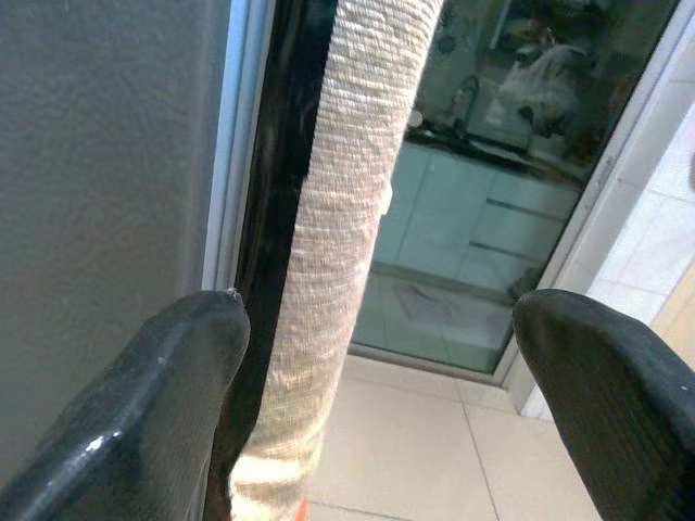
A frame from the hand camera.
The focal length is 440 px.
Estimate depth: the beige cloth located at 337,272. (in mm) 102
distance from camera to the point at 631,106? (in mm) 1025
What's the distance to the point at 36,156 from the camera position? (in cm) 9.9
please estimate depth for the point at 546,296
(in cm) 9.3
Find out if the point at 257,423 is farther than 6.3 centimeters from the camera yep
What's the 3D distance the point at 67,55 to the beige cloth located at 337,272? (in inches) 2.9
